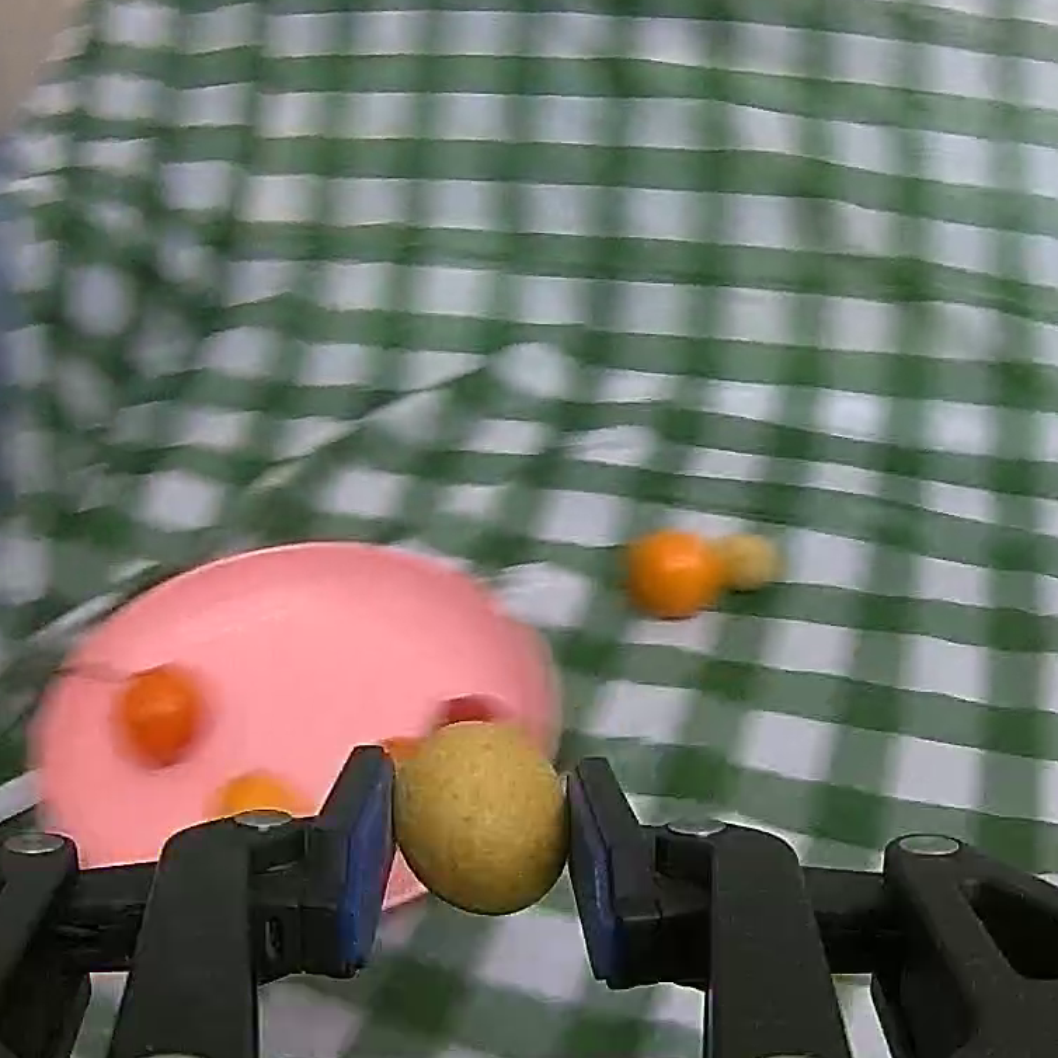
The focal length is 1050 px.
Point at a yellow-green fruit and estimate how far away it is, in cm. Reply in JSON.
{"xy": [481, 797], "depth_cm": 12.2}
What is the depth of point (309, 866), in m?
0.098
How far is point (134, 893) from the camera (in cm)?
8.9
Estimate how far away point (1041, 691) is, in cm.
37.6
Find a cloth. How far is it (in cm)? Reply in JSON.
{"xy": [1051, 171], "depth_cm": 51.9}
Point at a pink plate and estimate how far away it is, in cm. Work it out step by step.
Pixel: (319, 653)
Edge pixels: (32, 750), (514, 620)
Span in pixels = √((514 - 32)² + (750 - 620)²) = 499 px
Actual span ≈ 19.2 cm
Distance = focal length · actual span / span in pixels = 1050 · 19.2 / 499 = 40.4 cm
